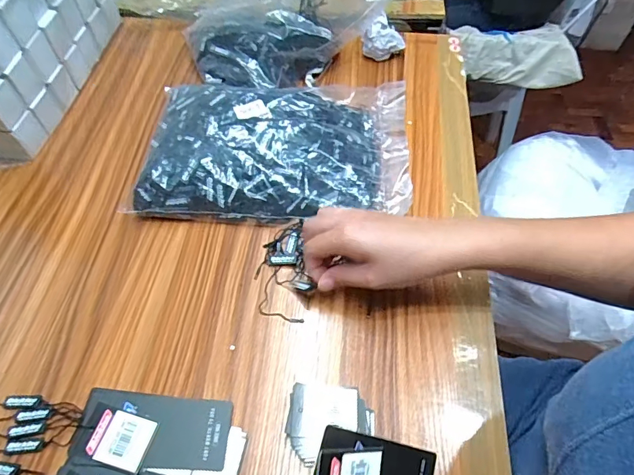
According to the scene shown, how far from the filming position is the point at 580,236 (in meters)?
0.33

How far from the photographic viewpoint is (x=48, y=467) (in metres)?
0.32

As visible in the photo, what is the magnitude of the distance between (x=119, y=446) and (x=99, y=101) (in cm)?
41.3

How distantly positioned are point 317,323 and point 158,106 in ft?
1.11

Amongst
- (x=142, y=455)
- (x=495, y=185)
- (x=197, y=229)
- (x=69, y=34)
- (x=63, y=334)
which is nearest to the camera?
(x=142, y=455)

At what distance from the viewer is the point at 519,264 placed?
1.072 feet

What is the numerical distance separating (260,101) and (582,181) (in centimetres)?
83.8

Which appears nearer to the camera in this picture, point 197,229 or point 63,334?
point 63,334

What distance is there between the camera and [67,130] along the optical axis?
20.45 inches

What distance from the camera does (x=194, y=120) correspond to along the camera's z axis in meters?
0.44

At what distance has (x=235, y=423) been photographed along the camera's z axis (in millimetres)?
333

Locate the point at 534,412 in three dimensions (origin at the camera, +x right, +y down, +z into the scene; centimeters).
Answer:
(20.1, 16.3, 39.7)

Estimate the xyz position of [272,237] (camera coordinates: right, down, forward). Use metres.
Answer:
(-0.044, 0.000, 0.427)

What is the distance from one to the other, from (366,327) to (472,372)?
94mm

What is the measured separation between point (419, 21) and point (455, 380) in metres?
0.51

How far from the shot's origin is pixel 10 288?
404mm

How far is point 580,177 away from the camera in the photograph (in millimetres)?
970

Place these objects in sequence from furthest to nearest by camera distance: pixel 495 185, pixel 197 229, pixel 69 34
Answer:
pixel 495 185
pixel 69 34
pixel 197 229

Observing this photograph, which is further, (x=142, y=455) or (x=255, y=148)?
(x=255, y=148)

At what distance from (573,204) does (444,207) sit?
684mm

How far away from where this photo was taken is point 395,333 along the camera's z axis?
375 mm

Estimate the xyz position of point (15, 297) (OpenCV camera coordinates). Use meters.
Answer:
(-0.281, 0.056, 0.399)
